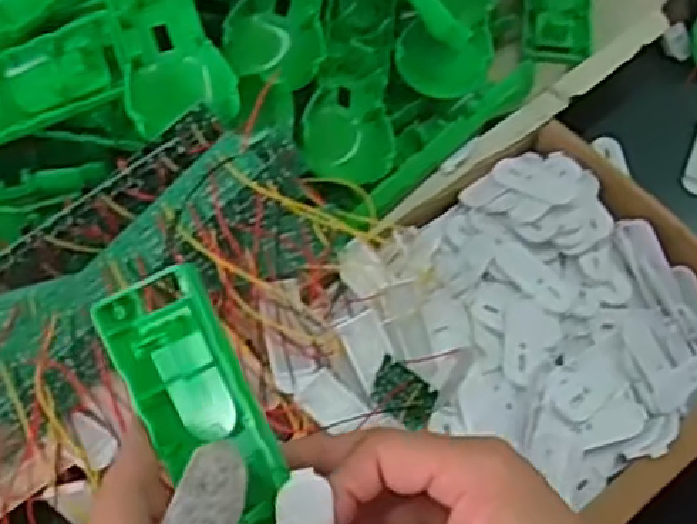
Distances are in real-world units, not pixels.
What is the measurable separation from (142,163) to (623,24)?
295mm

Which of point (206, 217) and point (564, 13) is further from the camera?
point (564, 13)

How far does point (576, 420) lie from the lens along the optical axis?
42.9 centimetres

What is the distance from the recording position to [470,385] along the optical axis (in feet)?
1.415

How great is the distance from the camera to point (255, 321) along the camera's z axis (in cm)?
42.5

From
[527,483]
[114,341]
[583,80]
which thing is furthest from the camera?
[583,80]

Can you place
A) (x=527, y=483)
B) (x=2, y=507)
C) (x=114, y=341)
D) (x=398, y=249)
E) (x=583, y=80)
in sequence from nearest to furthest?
(x=527, y=483), (x=114, y=341), (x=2, y=507), (x=398, y=249), (x=583, y=80)

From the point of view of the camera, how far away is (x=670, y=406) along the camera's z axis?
1.451ft

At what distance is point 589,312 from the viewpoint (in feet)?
1.510

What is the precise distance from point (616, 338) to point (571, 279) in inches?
1.50

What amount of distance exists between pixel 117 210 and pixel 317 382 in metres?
0.123

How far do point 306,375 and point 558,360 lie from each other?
13.3 cm

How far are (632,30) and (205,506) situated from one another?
1.254 feet

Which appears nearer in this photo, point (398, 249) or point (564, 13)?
point (398, 249)

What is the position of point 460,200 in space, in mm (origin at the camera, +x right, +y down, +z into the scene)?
(60, -33, 482)

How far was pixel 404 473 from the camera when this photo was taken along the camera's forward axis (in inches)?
11.73

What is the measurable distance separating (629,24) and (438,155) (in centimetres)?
15.2

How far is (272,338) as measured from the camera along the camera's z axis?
16.61 inches

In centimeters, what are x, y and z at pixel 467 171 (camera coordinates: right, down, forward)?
(6.4, -4.8, 48.2)

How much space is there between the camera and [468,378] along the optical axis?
43.5 cm

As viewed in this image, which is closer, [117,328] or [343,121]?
[117,328]

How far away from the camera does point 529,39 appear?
525 millimetres

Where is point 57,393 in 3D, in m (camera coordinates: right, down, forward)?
(-0.133, 0.061, 0.412)
